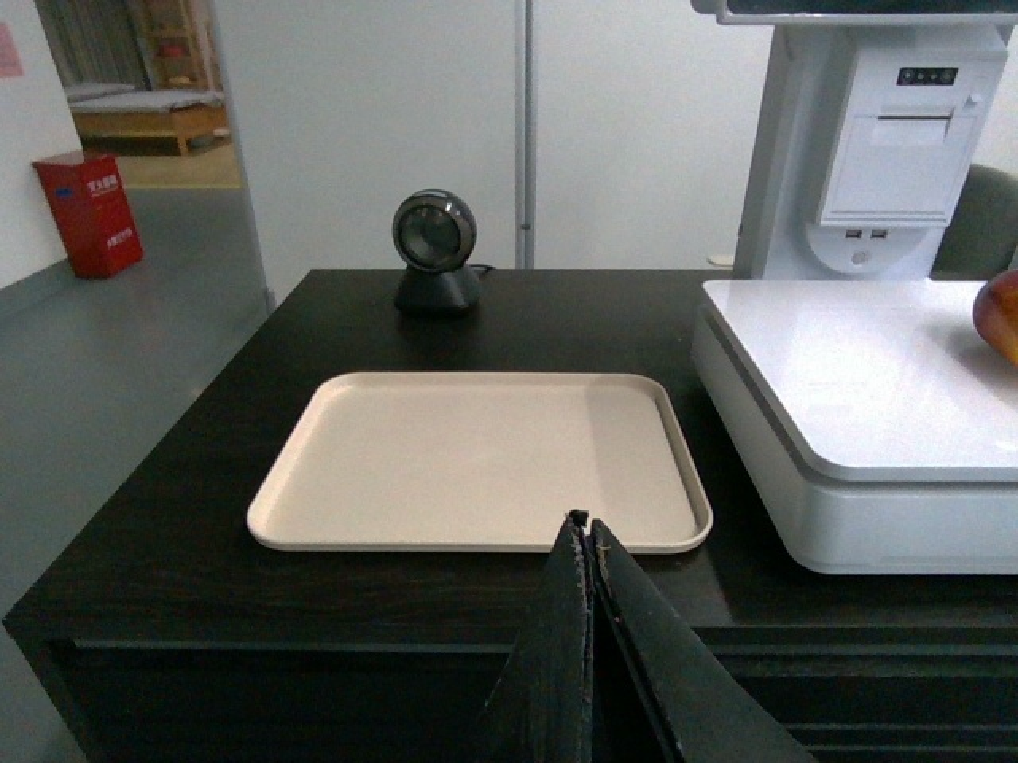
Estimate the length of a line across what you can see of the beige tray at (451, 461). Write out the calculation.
True size ≈ 30.6 cm
Endpoints: (277, 460), (691, 463)
Size in pixels = √((691 − 277)² + (463 − 460)²) = 414 px
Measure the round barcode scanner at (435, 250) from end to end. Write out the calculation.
True size ≈ 13.6 cm
Endpoints: (434, 189), (437, 313)
Size in pixels = √((437 − 434)² + (313 − 189)²) = 124 px
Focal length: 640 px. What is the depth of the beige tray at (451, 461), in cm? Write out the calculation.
Depth = focal length × true size / size in pixels = 640 × 30.6 / 414 = 47.3 cm
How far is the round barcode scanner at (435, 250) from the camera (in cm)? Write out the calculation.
Depth = focal length × true size / size in pixels = 640 × 13.6 / 124 = 70.2 cm
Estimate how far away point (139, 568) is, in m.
0.400
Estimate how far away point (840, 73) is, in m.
0.544
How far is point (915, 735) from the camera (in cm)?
38.7
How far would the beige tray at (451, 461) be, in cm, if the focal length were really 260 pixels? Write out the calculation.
Depth = focal length × true size / size in pixels = 260 × 30.6 / 414 = 19.2 cm
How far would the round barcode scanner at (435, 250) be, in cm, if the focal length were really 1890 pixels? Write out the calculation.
Depth = focal length × true size / size in pixels = 1890 × 13.6 / 124 = 207.3 cm
